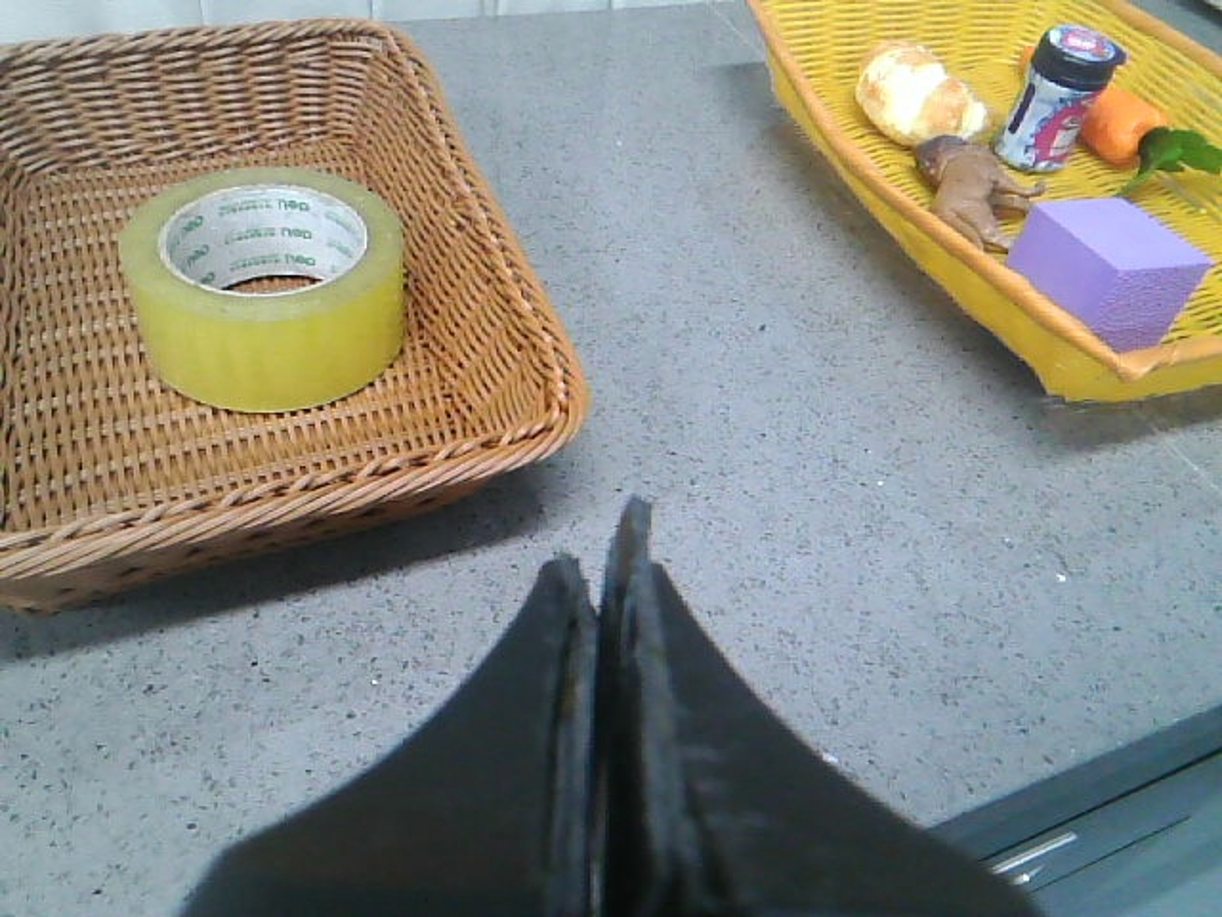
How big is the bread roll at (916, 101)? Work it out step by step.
Physical size: about 7.5 cm
Endpoints: (868, 56), (952, 135)
Apparent size = sqrt((952 - 868)^2 + (135 - 56)^2) = 115 px
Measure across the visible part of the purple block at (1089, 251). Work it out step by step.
Physical size: about 8.3 cm
Endpoints: (1031, 210), (1177, 314)
Apparent size = sqrt((1177 - 1031)^2 + (314 - 210)^2) = 179 px
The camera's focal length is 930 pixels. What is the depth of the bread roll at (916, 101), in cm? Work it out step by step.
Distance from the camera = focal length * physical size / apparent size = 930 * 7.5 / 115 = 60.7 cm
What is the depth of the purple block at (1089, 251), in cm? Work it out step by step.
Distance from the camera = focal length * physical size / apparent size = 930 * 8.3 / 179 = 43.1 cm
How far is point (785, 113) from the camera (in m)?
0.655
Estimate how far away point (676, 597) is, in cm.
10.5
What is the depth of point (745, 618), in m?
0.360
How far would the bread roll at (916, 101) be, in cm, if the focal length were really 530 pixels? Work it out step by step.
Distance from the camera = focal length * physical size / apparent size = 530 * 7.5 / 115 = 34.6 cm
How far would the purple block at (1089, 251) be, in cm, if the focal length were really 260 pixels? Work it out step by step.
Distance from the camera = focal length * physical size / apparent size = 260 * 8.3 / 179 = 12.1 cm
